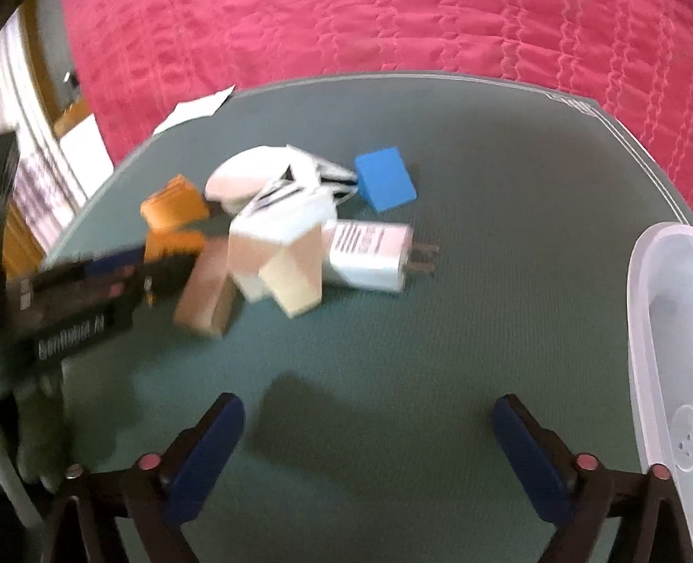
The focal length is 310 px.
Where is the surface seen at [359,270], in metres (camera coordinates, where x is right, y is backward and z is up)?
(0.006, -0.142, 0.005)

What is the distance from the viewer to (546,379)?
109 millimetres

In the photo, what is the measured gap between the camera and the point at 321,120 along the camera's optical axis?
0.994 feet

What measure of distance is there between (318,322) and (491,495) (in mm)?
109

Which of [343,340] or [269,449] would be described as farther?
[343,340]

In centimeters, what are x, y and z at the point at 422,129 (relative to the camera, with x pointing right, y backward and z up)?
(6.9, -26.1, 14.6)

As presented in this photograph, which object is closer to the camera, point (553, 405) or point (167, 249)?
point (553, 405)

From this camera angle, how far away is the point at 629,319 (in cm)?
11.6

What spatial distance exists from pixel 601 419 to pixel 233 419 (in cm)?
15.7

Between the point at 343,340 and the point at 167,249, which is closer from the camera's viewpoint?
the point at 343,340

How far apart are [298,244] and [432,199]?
0.103 m

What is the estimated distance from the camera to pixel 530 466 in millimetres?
68

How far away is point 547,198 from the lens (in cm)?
18.2

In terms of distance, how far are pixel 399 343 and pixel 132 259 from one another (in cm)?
17.9

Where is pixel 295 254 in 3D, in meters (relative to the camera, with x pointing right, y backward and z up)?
(-0.022, -0.134, 0.012)

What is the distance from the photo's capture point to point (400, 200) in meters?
0.190

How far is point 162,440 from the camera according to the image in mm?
117

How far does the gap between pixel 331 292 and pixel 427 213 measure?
0.264 ft

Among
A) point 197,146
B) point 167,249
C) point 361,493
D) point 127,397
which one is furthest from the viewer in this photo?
point 197,146

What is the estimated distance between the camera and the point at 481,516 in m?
0.081

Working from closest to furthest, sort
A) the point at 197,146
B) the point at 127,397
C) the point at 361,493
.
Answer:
the point at 361,493
the point at 127,397
the point at 197,146

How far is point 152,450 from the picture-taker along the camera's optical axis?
114mm
